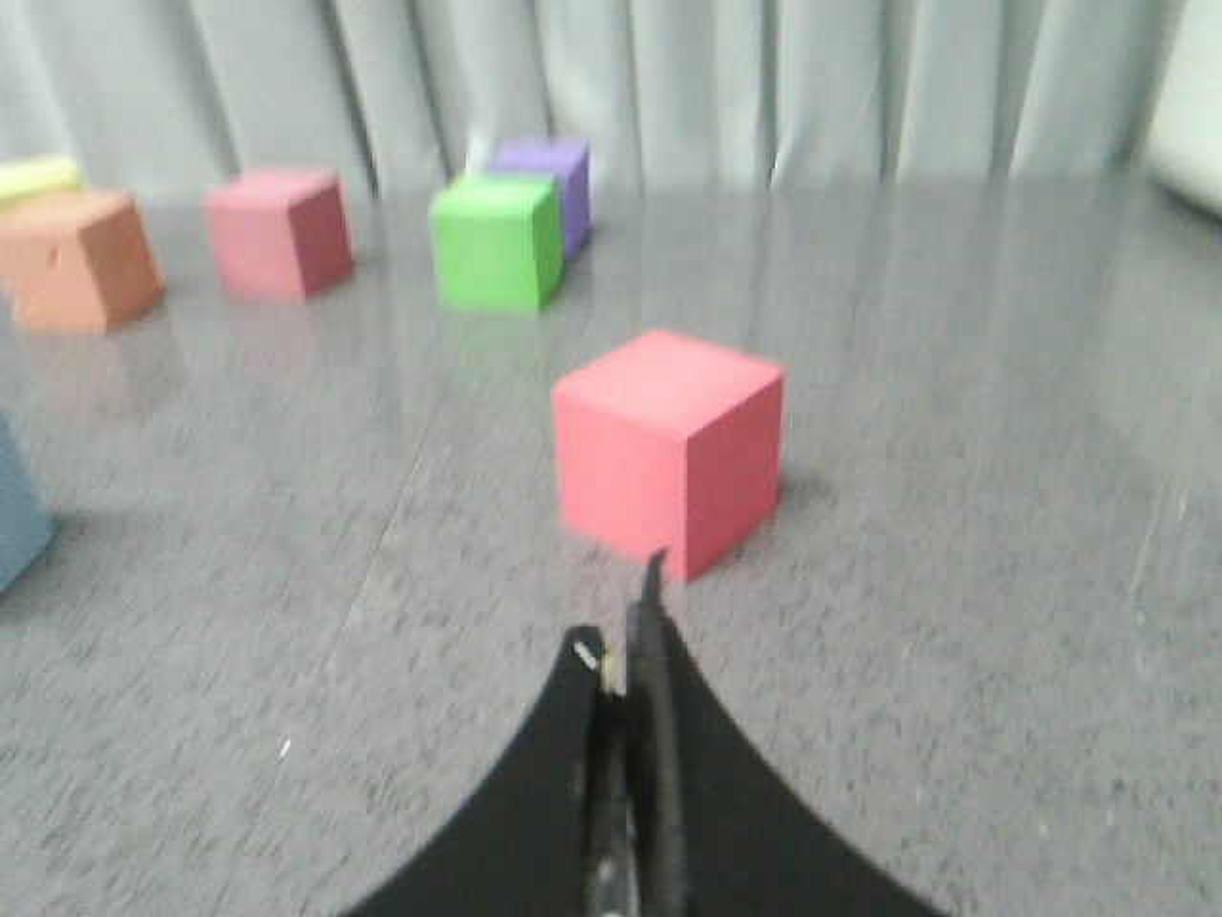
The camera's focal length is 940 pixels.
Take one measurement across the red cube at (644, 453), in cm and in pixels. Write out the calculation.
Real span ≈ 8.3 cm
Opposite edges: (556, 450), (777, 459)
Span in pixels = √((777 − 556)² + (459 − 450)²) = 221 px
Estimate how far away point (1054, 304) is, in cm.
53.2
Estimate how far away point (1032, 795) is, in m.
0.251
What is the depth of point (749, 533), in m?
0.358
